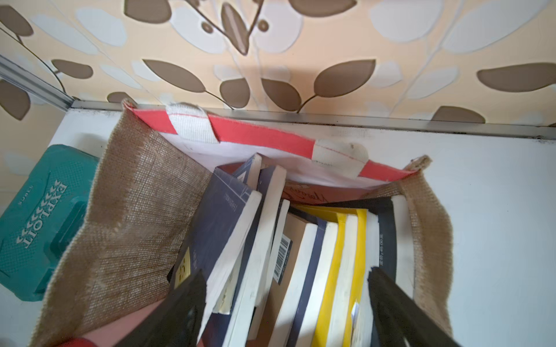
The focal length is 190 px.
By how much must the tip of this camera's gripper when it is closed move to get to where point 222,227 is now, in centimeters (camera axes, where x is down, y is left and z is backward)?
(-0.6, 5.1, -6.7)

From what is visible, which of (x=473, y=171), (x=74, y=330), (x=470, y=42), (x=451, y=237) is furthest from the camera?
(x=473, y=171)

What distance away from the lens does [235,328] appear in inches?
5.81

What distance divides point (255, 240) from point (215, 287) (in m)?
0.04

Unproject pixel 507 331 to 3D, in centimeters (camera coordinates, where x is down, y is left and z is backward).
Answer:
(21.0, -31.2, -27.0)

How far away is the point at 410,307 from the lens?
0.07 metres

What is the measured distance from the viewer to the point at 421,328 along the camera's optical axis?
61 mm

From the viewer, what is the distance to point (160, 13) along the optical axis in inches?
11.42

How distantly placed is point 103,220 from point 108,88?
1.654ft

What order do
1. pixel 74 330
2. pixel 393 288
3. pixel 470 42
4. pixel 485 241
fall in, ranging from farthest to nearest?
pixel 485 241 → pixel 470 42 → pixel 74 330 → pixel 393 288

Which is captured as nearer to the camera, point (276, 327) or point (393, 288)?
point (393, 288)

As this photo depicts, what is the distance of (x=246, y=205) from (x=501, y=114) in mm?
479

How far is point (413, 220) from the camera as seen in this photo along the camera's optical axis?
0.470 feet

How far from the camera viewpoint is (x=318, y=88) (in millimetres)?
368

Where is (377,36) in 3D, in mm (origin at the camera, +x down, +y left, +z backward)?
(-172, -131, -267)

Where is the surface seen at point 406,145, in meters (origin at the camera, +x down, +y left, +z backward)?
(-0.045, -0.238, -0.374)

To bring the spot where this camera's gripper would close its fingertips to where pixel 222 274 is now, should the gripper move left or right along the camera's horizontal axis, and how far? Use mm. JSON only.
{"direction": "left", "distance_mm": 42}

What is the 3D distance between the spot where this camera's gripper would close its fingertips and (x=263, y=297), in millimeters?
122

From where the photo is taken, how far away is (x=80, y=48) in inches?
15.06

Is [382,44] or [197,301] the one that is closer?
[197,301]

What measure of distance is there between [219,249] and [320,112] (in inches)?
13.89

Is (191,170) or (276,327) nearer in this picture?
(276,327)

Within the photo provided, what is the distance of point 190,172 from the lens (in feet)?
0.84

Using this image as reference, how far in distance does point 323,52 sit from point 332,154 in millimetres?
223

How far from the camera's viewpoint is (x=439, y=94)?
333 millimetres

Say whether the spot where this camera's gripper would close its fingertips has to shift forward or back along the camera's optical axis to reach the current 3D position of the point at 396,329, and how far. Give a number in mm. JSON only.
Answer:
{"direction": "back", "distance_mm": 22}

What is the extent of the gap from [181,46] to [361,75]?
311 mm
